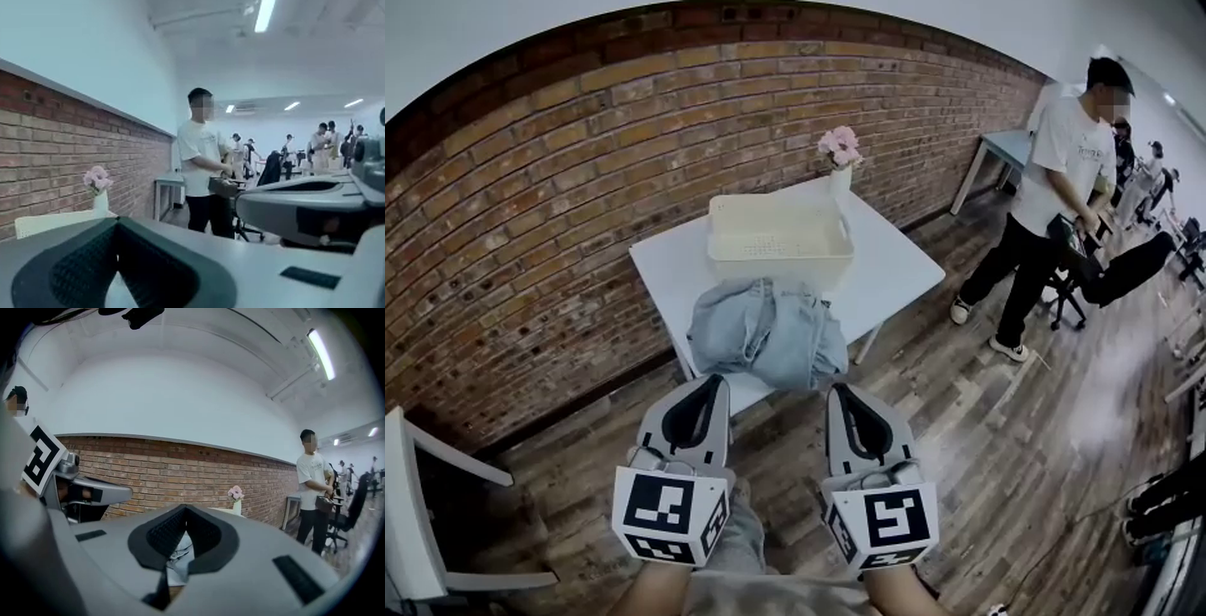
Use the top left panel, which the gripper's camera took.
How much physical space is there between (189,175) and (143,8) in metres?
1.904

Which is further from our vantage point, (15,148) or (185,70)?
(185,70)

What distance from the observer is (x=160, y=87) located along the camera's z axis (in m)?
2.304

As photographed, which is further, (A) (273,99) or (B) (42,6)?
(A) (273,99)

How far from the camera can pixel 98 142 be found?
110.5 cm

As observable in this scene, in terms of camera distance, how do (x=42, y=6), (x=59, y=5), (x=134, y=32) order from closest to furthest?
(x=42, y=6)
(x=59, y=5)
(x=134, y=32)

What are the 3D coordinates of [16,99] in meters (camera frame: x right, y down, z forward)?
(-0.661, -0.207, 0.466)

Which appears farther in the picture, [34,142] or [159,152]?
[159,152]

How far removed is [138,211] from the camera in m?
1.940

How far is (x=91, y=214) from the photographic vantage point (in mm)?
642

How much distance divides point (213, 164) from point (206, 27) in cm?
238.4

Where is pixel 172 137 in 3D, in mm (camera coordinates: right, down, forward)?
(-360, -312, 3546)

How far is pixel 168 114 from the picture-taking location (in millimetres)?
2706

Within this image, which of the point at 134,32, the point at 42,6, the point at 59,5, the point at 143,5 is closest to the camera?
the point at 42,6

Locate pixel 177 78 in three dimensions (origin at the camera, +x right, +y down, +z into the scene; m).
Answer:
(-0.231, -1.517, 3.619)

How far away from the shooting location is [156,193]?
8.345ft

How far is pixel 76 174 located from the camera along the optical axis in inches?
34.83

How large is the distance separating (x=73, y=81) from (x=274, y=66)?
3.966 meters

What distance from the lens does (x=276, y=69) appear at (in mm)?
3655

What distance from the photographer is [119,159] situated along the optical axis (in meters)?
1.431

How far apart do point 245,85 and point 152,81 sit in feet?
7.876

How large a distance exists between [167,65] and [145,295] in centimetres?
309.8

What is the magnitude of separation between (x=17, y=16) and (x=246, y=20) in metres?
3.036
